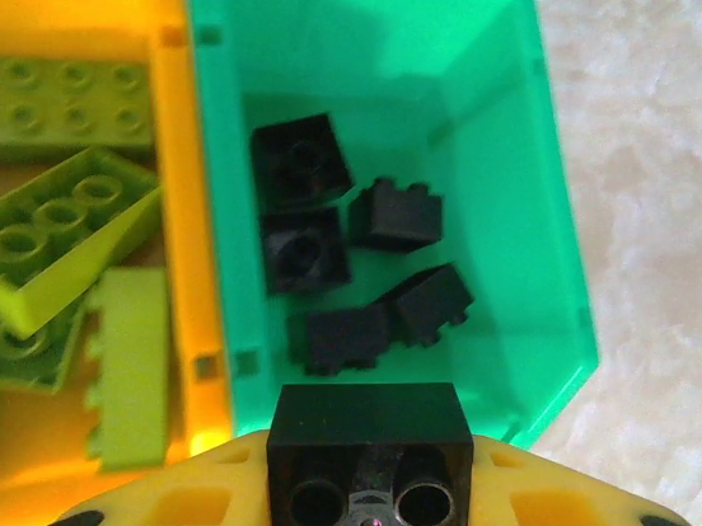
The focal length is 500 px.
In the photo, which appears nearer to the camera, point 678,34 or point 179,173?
point 179,173

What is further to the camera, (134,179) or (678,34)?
(678,34)

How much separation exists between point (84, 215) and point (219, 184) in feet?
0.183

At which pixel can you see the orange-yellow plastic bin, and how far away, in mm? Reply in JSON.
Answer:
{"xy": [201, 225], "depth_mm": 130}

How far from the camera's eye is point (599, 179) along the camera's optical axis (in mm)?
282

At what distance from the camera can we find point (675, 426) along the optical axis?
0.272 metres

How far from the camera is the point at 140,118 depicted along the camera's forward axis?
18.2 centimetres

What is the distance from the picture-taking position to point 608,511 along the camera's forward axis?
0.062 metres

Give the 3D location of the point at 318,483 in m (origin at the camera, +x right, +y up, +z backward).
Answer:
(-0.005, -0.032, -0.071)

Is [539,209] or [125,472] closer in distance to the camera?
[125,472]

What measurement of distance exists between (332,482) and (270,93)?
18.5 cm

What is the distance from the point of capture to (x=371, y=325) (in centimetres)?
18.7

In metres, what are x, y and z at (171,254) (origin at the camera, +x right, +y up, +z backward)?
(-0.045, 0.002, -0.128)

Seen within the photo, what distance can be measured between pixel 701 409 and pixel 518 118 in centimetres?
22.3

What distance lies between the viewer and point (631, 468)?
0.258 metres

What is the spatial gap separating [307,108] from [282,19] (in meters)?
0.055

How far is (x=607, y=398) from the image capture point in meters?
0.260

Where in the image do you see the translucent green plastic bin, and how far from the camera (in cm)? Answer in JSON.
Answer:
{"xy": [541, 187], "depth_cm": 17.3}

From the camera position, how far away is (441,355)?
23.0cm
